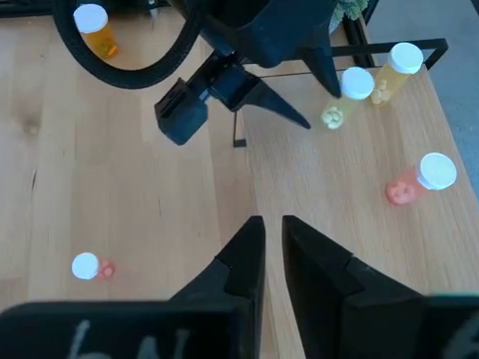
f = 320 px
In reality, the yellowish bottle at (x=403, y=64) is 24 mm wide.
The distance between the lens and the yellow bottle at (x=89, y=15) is 439 mm.
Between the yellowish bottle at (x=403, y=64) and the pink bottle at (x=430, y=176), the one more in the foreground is the pink bottle.
